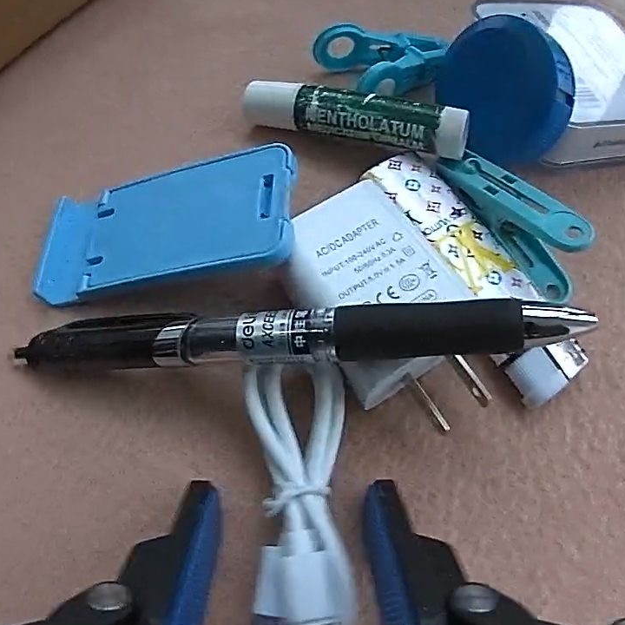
the pen - width - 11 mm.
point-to-point distance the pen at pixel (357, 332)–the teal clip at pixel (400, 62) - 108 mm.
further back: the teal clip at pixel (400, 62) or the pen - The teal clip.
